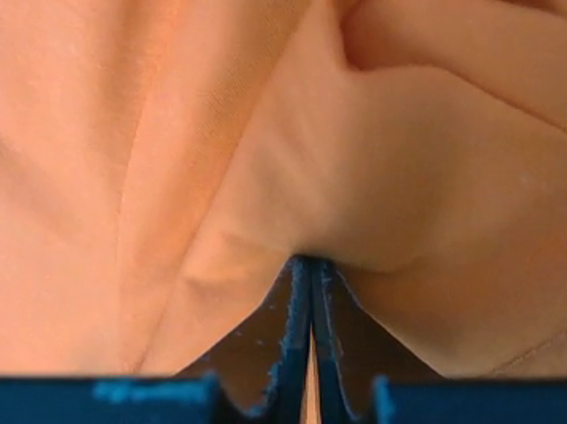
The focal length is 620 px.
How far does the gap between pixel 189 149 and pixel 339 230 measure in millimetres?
38

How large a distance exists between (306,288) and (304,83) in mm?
41

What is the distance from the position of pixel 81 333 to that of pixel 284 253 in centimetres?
8.3

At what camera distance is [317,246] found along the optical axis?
13.5 centimetres

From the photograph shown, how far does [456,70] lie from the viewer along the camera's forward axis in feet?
0.376

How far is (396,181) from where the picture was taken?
12.3cm

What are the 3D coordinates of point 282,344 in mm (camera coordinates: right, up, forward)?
(0, -20, 93)

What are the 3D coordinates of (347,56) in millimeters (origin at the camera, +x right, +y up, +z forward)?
(13, 30, 119)

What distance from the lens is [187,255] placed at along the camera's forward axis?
151 millimetres

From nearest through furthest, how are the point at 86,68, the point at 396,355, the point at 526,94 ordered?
the point at 396,355
the point at 526,94
the point at 86,68

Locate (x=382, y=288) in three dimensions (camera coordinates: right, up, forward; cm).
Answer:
(2.2, -1.7, 13.6)

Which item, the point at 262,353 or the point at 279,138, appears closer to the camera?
the point at 262,353

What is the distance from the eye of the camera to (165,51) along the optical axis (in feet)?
0.448

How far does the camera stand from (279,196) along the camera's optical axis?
0.132 metres

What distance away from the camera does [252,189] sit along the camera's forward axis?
0.134 m

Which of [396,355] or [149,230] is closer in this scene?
[396,355]

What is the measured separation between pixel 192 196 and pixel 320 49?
48 mm

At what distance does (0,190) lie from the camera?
170mm

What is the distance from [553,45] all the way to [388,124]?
0.108ft

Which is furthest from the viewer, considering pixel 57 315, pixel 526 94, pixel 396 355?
pixel 57 315

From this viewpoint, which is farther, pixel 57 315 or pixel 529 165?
pixel 57 315

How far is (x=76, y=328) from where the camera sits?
189 mm

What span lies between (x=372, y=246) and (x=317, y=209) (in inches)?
0.56
